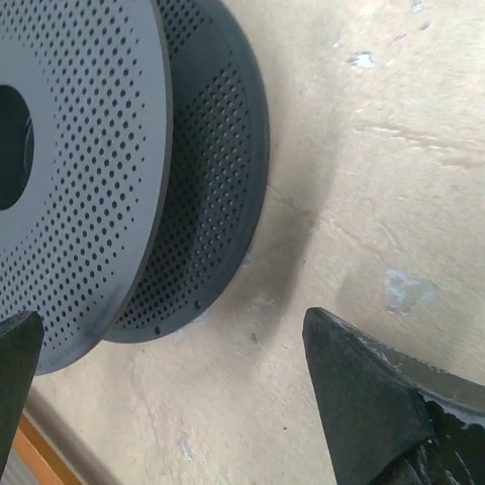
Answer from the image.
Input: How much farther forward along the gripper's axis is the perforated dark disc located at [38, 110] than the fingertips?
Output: 71 mm
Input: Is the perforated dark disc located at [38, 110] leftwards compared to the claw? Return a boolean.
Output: true
